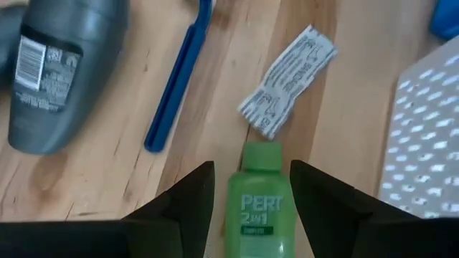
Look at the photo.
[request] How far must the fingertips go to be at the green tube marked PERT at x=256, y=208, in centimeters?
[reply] 2.7 centimeters
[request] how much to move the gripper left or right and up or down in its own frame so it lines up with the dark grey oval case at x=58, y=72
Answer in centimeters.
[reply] left by 10.1 centimeters, up by 4.1 centimeters
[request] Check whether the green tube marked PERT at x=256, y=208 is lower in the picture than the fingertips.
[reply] yes
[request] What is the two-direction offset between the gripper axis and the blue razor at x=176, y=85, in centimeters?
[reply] left by 4.7 centimeters, up by 3.0 centimeters
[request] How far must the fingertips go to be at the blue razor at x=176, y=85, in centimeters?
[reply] 7.3 centimeters
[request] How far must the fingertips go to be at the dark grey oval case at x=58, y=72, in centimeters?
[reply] 11.1 centimeters
